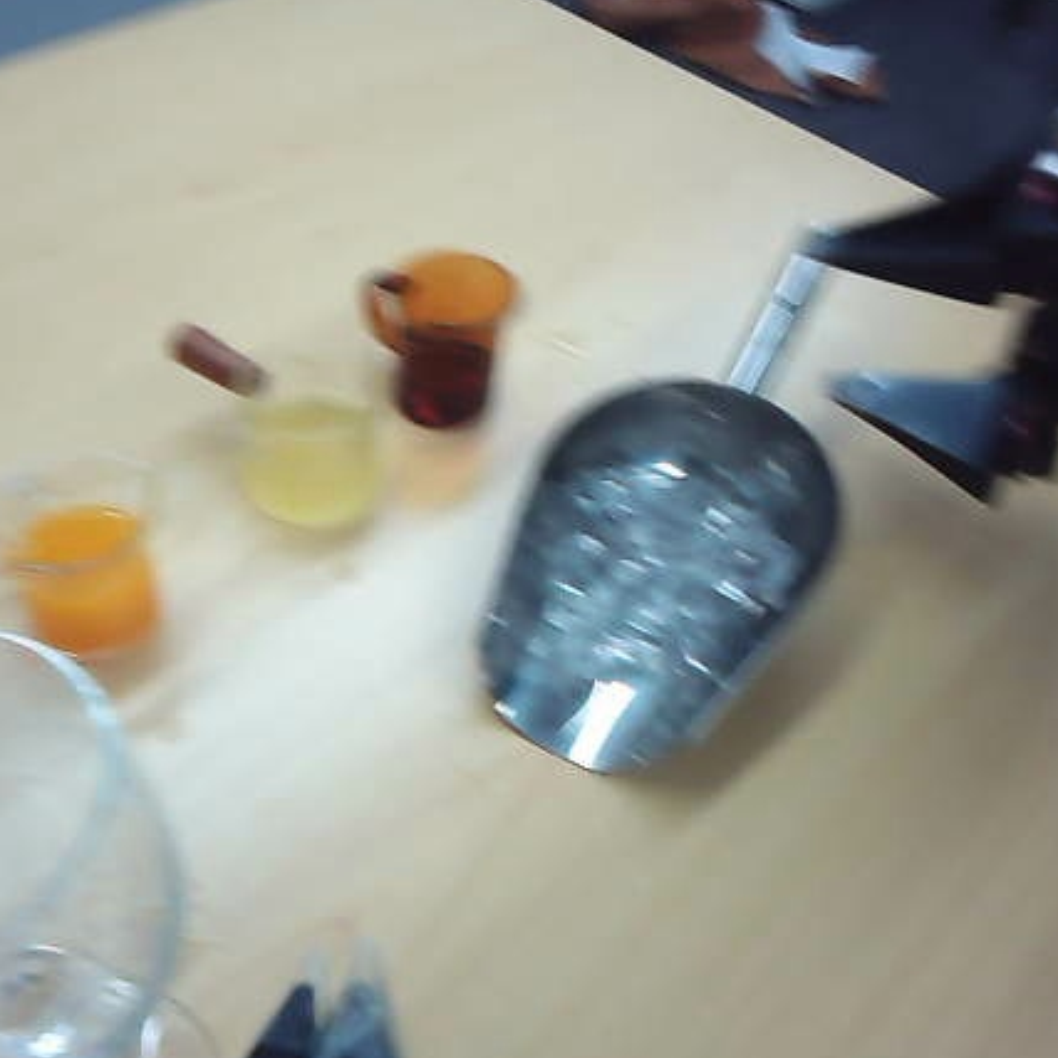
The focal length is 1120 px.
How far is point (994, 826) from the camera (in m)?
0.413
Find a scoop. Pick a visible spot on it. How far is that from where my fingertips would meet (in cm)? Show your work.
Where the fingertips would meet: pixel (324, 1033), depth ≈ 9.5 cm
Scoop: pixel (675, 536), depth ≈ 44.4 cm
Forward = object depth − fingertip depth = 44.4 − 9.5 = 34.9 cm
Right of the fingertips ≈ 10.4 cm
Down from the fingertips ≈ -5.6 cm
Straight-line distance = √(forward² + right² + down²) = √(34.9² + 10.4² + (-5.6)²) = 36.8 cm
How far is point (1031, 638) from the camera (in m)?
0.471
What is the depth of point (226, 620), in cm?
44.9
